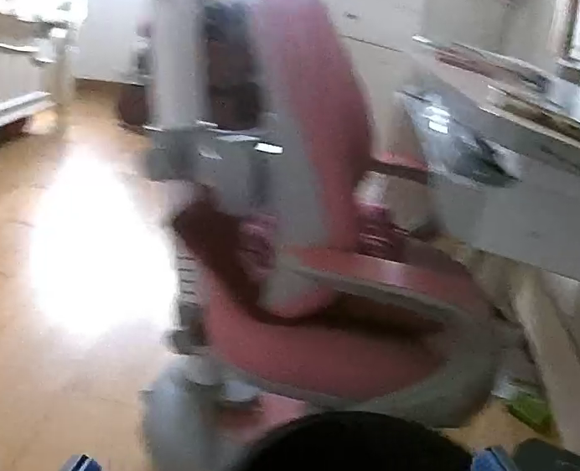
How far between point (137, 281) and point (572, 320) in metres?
1.193

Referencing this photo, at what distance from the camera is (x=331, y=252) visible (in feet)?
1.707

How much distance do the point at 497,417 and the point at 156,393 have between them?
882 mm

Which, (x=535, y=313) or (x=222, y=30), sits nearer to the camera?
(x=535, y=313)

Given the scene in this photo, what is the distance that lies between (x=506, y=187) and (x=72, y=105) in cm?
324.1

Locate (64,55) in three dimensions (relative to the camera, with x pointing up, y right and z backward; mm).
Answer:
(1036, -1220, -2559)

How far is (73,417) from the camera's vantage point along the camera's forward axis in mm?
951

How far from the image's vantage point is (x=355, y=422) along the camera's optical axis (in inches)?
17.88

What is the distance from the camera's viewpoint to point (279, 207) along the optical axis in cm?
57.3

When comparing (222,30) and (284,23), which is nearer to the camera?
(284,23)

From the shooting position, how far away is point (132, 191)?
203.5cm

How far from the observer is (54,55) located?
8.041 ft

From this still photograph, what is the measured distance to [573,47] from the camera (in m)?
1.090

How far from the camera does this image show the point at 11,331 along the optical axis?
114.5 cm

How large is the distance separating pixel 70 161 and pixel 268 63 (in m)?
1.972

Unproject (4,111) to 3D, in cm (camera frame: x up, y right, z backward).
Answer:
(64.2, -134.6, -216.8)

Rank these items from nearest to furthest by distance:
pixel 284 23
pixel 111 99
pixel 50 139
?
pixel 284 23
pixel 50 139
pixel 111 99

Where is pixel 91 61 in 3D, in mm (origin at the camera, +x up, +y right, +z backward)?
(1345, -1452, -3529)

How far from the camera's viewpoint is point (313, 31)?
551mm

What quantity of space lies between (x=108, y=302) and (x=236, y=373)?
79.4cm

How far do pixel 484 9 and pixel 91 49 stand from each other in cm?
270.4

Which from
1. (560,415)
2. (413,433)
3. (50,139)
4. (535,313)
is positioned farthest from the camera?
(50,139)

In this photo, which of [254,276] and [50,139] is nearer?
[254,276]
